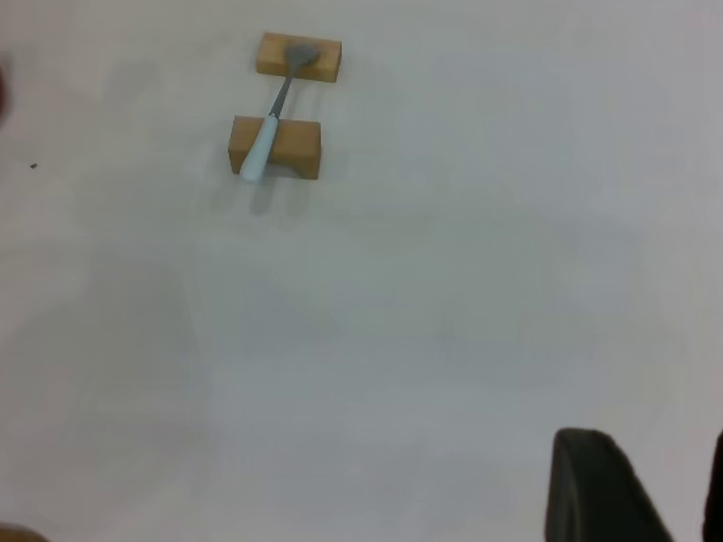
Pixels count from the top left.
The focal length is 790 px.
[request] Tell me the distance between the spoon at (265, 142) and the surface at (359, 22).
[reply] 15.8 cm
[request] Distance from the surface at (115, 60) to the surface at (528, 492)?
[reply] 41.1 cm
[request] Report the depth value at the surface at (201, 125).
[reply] 56.1 cm
